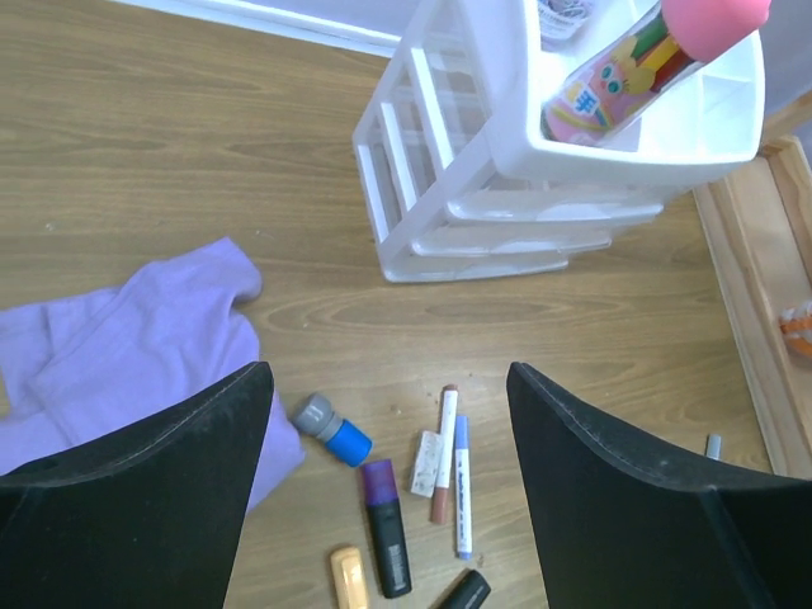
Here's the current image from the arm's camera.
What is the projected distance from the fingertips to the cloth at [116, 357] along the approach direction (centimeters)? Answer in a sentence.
In the pointing direction, the distance still to close between the jaws and the cloth at [116, 357] is 11.8 cm.
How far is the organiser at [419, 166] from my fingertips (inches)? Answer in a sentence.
The distance from the fingertips to the organiser at [419, 166] is 12.0 in.
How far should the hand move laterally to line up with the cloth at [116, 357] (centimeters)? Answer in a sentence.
Measured sideways from the fingers, the position of the cloth at [116, 357] is 20.2 cm to the left.
